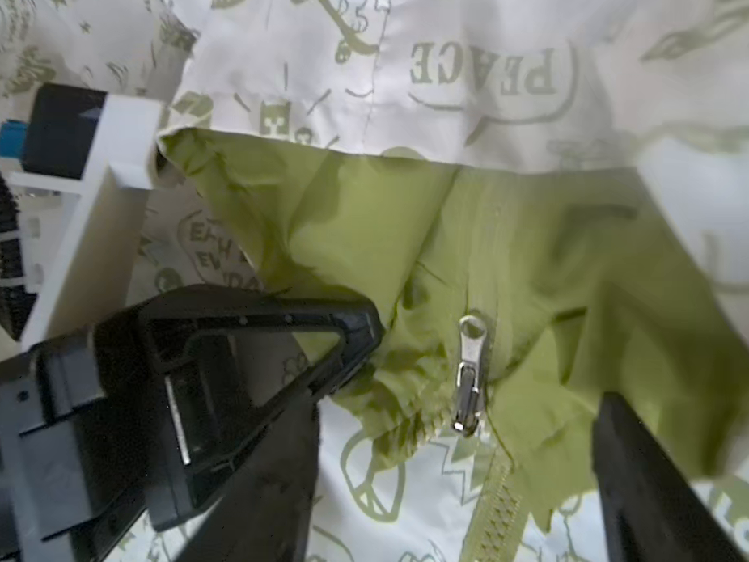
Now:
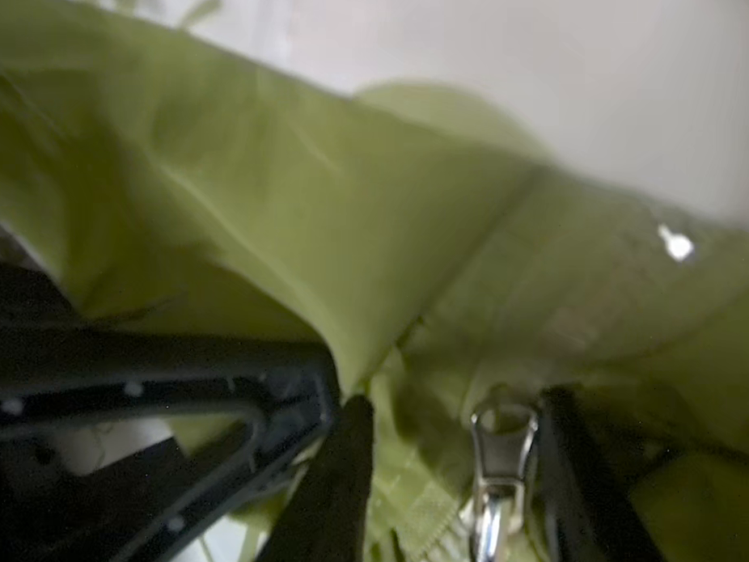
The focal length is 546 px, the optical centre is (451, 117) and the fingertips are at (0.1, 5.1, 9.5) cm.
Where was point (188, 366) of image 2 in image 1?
[310, 307]
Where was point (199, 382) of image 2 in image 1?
[315, 316]
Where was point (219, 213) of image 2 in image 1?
[322, 241]
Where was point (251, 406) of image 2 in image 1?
[339, 330]
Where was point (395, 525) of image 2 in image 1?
[420, 409]
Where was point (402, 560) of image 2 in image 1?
[419, 425]
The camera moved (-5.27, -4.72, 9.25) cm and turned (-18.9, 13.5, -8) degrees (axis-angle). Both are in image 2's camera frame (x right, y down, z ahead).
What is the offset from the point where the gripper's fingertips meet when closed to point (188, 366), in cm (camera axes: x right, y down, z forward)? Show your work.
Match in image 1: (310, 307)
Lens distortion: small
Without the rotation = (310, 307) rotated by (18.9, -13.5, 8) degrees = (158, 97)
Disparity in y = 97 - 366 = -269 px
Pixels from centre = 97 - 117 = -20 px
Depth = (focal length · move down - pixels from centre · move ahead) / disparity = (546 · (-4.72) - (-20) · 9.25) / (-269) = (-2577.12 - (-185)) / (-269) = -2392.12 / (-269) = 8.9 cm
Right of the camera ≈ -4.3 cm
Down from the camera ≈ 3.8 cm
Offset = (right, down, depth) - fingertips = (-4.3, 3.8, 8.9) - (0.1, 5.1, 9.5) = (-4.4, -1.3, -0.6) cm
Between the fingers? maybe
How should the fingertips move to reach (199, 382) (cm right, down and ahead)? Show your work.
Match in image 1: (315, 316)
Lens distortion: small
Without the rotation = (315, 316) rotated by (18.9, -13.5, 8) degrees = (164, 106)
Disparity in y = 106 - 382 = -276 px
Pixels from centre = 106 - 117 = -11 px
Depth = (focal length · move down - pixels from centre · move ahead) / disparity = (546 · (-4.72) - (-11) · 9.25) / (-276) = (-2577.12 - (-101.75)) / (-276) = -2475.37 / (-276) = 9.0 cm
Right of the camera ≈ -4.2 cm
Down from the camera ≈ 4.1 cm
Offset = (right, down, depth) - fingertips = (-4.2, 4.1, 9.0) - (0.1, 5.1, 9.5) = (-4.3, -1.0, -0.5) cm
Between the fingers? maybe
